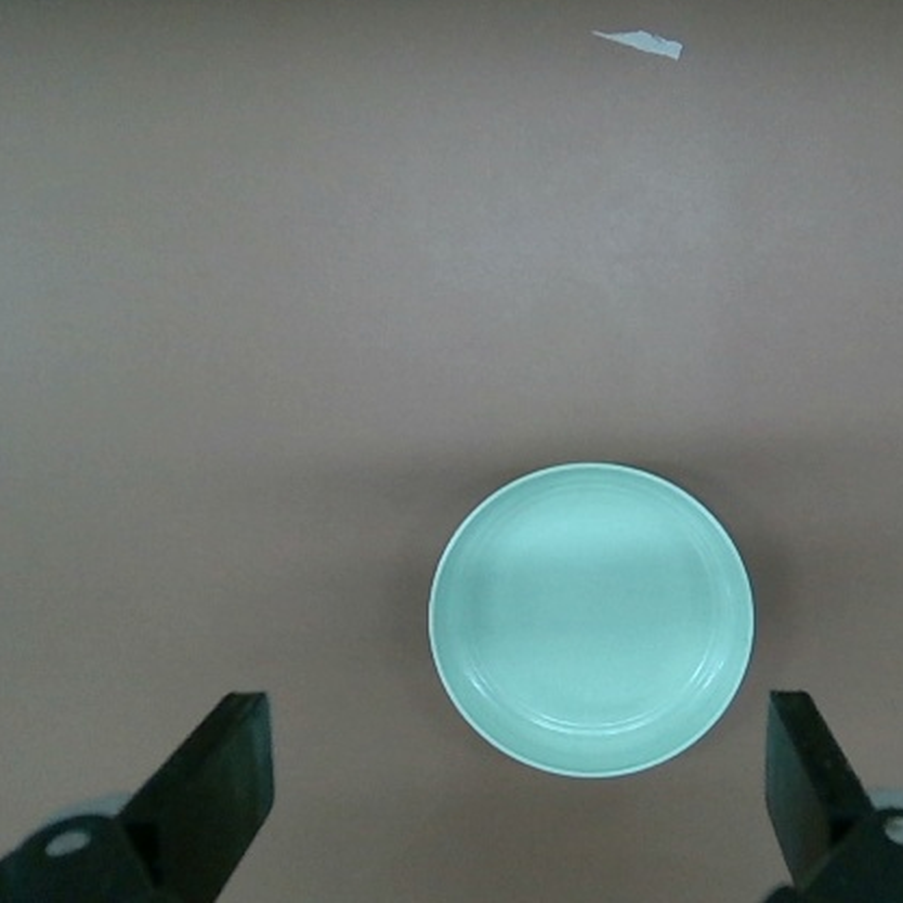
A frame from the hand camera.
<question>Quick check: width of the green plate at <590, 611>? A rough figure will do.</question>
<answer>Around 20 centimeters, I'd say.</answer>
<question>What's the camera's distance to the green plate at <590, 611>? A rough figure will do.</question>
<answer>53 centimeters.</answer>
